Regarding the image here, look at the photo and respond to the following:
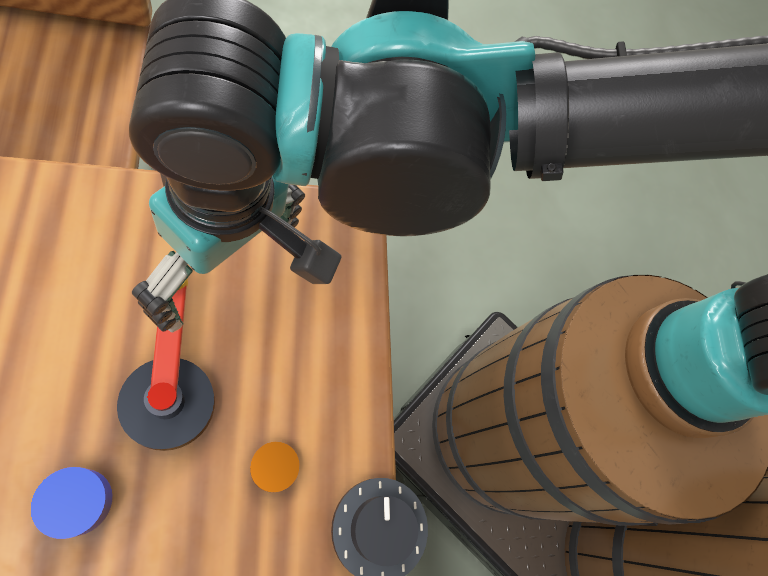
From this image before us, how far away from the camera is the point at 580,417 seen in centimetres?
77.8

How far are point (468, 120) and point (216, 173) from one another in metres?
0.128

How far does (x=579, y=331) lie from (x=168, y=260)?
0.610 m

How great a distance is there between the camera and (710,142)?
0.275m

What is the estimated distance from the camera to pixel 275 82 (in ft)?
0.910

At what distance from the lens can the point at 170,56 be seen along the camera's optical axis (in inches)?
10.07

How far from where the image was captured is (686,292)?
2.936ft

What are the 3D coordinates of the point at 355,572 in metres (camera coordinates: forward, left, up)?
(0.615, 0.031, -0.310)

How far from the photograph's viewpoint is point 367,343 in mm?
720

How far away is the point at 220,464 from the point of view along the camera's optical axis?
2.071ft

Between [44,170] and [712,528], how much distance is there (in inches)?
43.51

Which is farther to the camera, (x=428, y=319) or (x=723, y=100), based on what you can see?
(x=428, y=319)

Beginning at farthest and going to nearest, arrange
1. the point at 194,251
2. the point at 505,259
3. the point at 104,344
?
the point at 505,259 > the point at 104,344 > the point at 194,251

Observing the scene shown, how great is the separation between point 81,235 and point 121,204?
6.0cm

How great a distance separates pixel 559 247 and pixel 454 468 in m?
0.859

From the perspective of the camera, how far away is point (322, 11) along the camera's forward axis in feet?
6.153

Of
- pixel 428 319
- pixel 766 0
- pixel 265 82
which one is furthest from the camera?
pixel 766 0

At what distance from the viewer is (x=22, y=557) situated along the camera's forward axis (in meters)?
0.560

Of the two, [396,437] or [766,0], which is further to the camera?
[766,0]

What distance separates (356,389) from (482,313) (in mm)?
989

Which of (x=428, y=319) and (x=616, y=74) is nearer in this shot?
(x=616, y=74)

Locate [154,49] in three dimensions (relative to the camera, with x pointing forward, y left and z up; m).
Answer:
(0.263, 0.107, 0.111)

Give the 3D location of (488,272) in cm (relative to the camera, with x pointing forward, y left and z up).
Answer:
(168.3, -31.1, 4.6)
